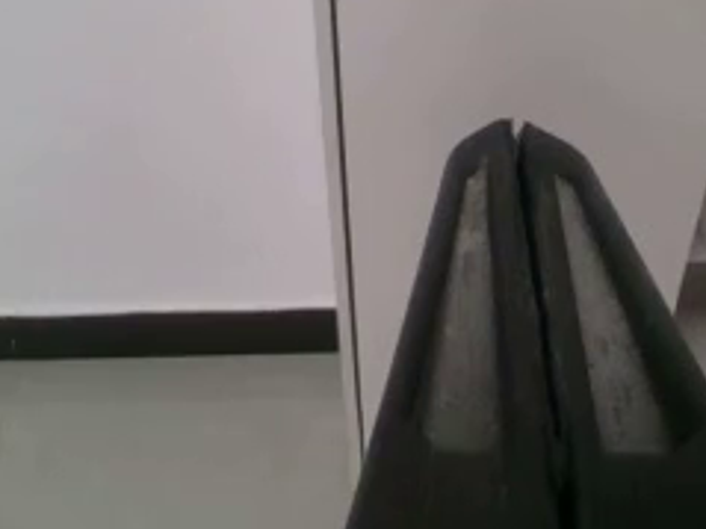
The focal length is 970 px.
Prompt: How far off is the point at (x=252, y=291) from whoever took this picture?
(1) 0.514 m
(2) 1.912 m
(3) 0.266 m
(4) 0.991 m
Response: 4

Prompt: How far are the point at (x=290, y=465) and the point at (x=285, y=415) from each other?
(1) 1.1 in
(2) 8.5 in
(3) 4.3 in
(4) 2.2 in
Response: 4

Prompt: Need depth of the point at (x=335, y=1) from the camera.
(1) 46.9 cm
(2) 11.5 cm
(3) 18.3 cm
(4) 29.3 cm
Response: 1

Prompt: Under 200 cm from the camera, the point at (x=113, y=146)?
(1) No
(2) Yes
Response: 2

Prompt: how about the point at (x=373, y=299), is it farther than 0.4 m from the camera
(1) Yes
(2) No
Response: 1

